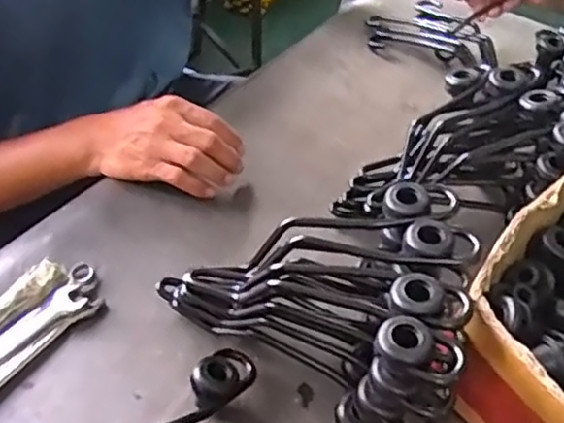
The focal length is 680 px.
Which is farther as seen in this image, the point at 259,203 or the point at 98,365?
the point at 259,203

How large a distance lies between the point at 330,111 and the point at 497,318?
0.37 meters

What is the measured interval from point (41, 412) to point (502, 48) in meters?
0.72

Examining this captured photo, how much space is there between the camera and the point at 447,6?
0.90 m

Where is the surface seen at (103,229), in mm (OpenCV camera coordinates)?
(-159, 15, 597)

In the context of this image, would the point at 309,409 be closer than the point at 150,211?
Yes

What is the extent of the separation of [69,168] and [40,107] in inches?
7.13

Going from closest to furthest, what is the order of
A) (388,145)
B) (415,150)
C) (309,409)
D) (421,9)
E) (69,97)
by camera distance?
(309,409) < (415,150) < (388,145) < (69,97) < (421,9)

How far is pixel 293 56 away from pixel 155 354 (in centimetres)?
43.1

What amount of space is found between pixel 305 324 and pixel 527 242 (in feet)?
0.56

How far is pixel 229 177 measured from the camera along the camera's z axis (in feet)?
2.05

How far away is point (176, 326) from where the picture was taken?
20.65 inches

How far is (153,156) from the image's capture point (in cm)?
61.3

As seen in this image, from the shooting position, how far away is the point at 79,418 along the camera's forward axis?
0.47 m

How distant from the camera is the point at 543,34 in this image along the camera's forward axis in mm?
799

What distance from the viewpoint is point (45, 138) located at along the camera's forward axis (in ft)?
2.10

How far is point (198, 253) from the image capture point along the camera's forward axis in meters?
0.60

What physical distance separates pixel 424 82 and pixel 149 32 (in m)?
0.35

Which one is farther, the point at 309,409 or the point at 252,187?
the point at 252,187

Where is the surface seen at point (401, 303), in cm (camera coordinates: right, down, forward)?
(7.2, 5.5, 41.5)

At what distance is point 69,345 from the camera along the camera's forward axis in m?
0.50

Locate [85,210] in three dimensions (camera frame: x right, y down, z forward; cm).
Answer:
(-17.9, -0.2, 61.2)

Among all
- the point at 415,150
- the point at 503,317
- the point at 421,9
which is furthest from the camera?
the point at 421,9
